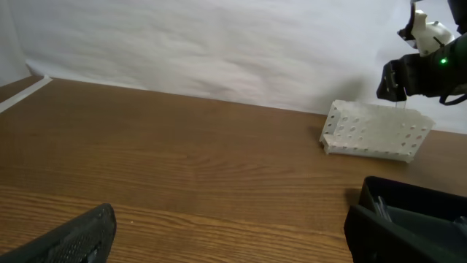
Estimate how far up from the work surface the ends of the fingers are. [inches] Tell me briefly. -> The tips are 6.9 inches up.
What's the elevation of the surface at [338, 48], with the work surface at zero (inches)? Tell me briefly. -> Its height is 6.8 inches.
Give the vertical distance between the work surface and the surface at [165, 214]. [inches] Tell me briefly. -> It's 0.0 inches up.
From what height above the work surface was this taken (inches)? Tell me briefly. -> The camera is at 10.0 inches.
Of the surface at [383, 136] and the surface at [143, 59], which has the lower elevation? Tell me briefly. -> The surface at [383, 136] is lower.
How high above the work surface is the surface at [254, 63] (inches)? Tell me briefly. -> It's 4.4 inches up.
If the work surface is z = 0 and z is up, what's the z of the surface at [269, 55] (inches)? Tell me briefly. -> Its height is 5.3 inches.
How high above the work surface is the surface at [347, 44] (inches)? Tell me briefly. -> Its height is 7.2 inches.
